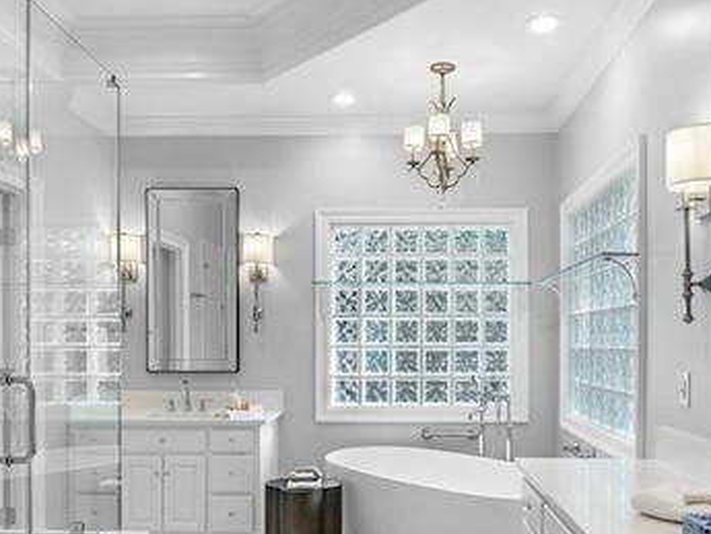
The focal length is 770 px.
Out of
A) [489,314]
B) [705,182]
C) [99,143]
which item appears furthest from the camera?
[489,314]

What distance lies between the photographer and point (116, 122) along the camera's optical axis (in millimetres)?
2880

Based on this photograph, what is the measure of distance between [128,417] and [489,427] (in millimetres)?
2207

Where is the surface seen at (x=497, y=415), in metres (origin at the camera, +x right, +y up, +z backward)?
(0.89, -0.93, -4.77)

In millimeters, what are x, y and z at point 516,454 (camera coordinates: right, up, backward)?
(1011, -1180, -4782)

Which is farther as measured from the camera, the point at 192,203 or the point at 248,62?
the point at 192,203

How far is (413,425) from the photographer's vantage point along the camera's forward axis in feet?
15.9

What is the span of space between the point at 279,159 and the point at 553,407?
235cm

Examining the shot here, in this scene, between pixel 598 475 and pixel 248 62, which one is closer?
pixel 598 475

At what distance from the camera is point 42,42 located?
96.2 inches

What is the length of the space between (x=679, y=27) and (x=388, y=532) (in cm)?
262

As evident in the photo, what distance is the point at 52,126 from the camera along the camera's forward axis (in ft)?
8.42

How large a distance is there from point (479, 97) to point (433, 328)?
148 centimetres

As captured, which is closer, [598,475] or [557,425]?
[598,475]

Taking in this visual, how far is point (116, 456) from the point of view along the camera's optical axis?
2783 mm

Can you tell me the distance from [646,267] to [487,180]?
2.01 meters

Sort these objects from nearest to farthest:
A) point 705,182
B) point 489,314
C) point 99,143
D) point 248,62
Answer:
point 705,182, point 99,143, point 248,62, point 489,314

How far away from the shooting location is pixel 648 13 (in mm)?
2993

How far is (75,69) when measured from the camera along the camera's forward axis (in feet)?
8.53

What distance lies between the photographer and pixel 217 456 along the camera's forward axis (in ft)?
14.5

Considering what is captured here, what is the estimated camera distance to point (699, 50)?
2.49 metres

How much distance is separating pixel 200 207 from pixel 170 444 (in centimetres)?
153

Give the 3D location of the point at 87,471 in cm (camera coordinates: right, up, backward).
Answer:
(-90, -69, -261)
